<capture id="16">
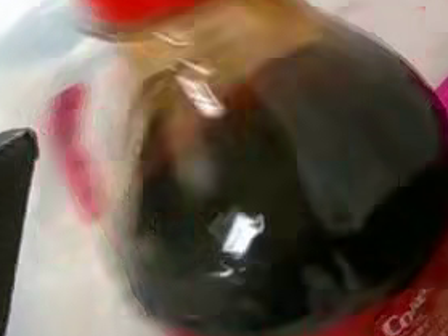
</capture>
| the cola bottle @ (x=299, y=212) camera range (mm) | 85 |
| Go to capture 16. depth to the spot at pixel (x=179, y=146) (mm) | 90 |
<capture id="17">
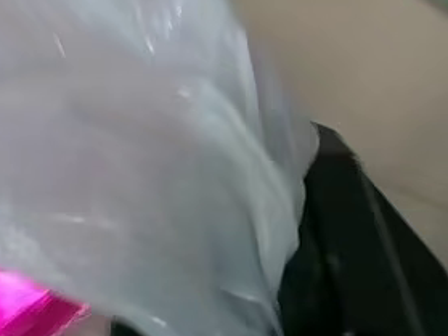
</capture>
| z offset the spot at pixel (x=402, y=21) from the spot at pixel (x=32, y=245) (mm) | 145 |
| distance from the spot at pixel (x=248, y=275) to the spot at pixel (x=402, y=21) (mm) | 166 |
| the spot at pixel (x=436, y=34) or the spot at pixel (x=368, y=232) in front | spot at pixel (x=368, y=232) |
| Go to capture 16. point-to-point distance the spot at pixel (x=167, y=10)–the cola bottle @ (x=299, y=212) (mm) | 31 |
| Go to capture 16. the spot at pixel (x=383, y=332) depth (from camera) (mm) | 93 |
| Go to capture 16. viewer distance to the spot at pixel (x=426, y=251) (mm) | 92 |
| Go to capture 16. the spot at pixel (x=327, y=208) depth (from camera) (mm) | 85 |
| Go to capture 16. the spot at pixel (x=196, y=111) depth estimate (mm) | 88 |
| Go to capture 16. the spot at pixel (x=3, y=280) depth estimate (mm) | 88 |
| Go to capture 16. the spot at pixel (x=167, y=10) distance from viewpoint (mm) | 80 |
